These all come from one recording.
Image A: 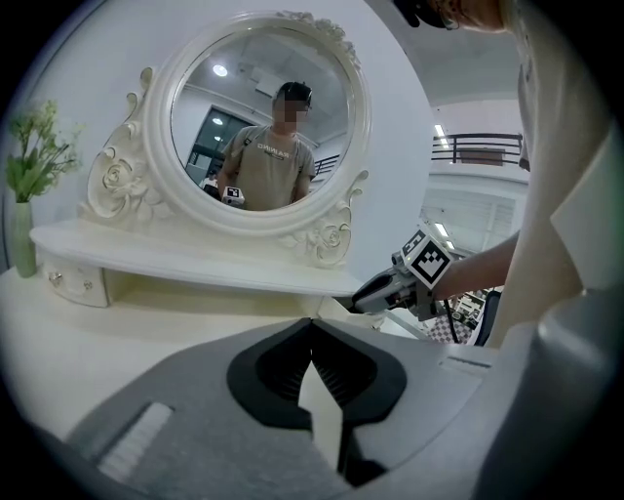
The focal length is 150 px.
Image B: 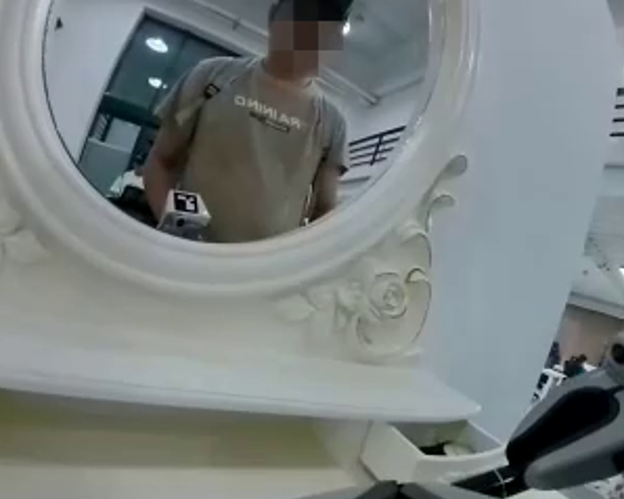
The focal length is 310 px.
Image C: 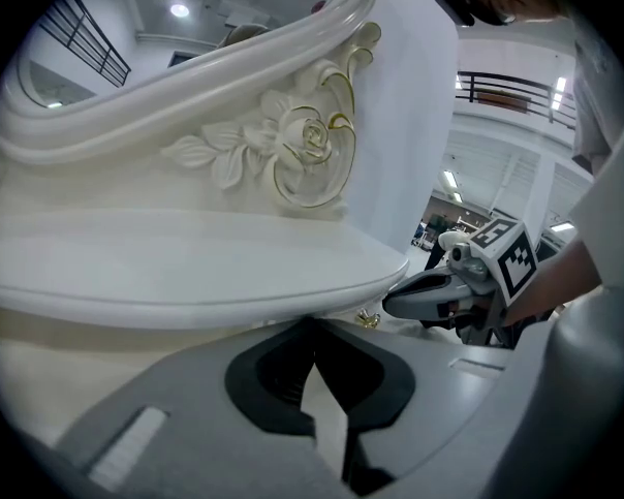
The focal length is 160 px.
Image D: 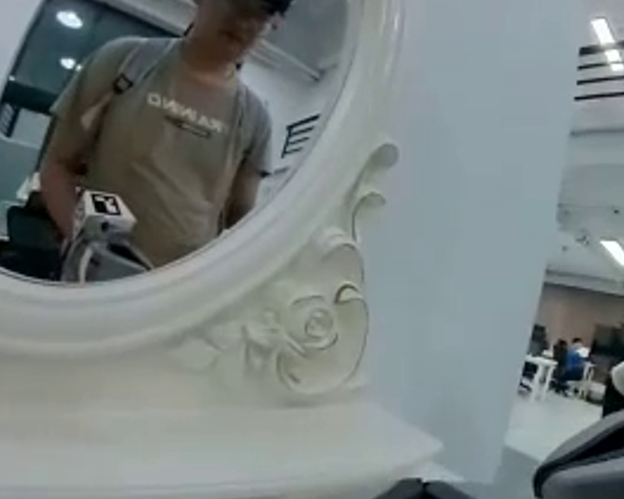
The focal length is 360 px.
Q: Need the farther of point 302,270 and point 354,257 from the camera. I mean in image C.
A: point 354,257
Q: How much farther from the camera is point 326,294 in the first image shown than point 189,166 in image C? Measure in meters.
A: 0.177 m
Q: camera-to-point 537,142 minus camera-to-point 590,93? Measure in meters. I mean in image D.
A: -1.881 m
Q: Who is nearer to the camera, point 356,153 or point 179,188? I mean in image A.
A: point 179,188
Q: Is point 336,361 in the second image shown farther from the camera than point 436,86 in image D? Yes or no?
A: no
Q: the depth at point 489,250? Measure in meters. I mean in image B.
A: 0.499 m
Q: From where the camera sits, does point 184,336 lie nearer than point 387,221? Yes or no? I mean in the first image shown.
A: yes
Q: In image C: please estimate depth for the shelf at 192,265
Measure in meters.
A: 0.088 m
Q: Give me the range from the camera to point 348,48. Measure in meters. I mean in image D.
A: 0.408 m
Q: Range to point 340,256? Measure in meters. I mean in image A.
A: 0.461 m
